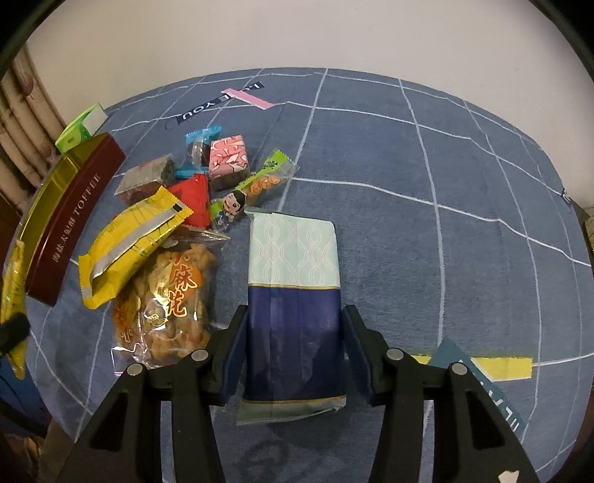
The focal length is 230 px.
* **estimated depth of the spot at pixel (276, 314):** 4.4 inches
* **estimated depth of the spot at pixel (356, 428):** 3.9 inches
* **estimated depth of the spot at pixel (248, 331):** 4.2 inches
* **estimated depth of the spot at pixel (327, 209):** 6.6 inches
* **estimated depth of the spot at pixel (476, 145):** 7.9 inches
